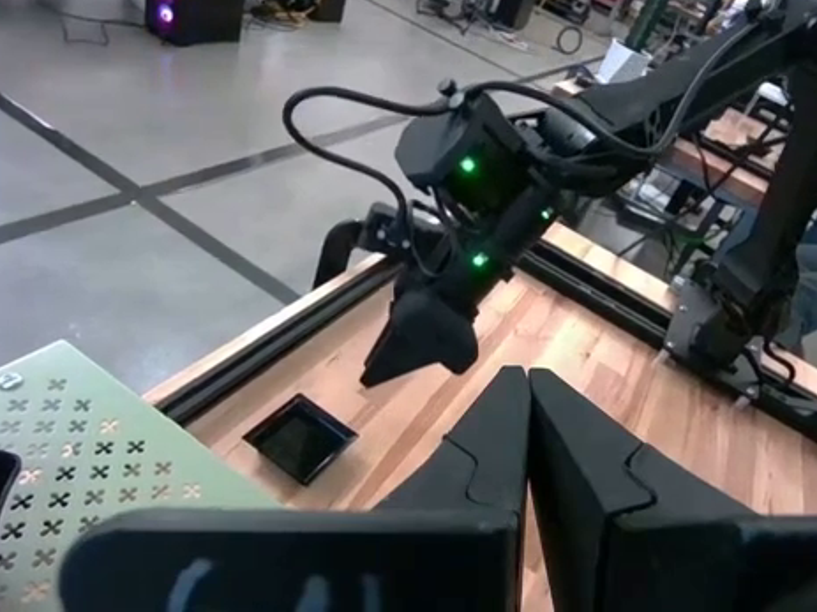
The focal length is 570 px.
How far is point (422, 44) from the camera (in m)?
4.632
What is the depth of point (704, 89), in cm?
41.1
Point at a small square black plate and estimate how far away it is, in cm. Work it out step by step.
Pixel: (299, 438)
Edges: (274, 463), (325, 412)
Size in pixels = sqrt((325 - 274)^2 + (463 - 412)^2) = 72 px
Real size ≈ 5.5 cm
Depth = focal length * real size / size in pixels = 570 * 5.5 / 72 = 43.5 cm
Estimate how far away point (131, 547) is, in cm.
3.4
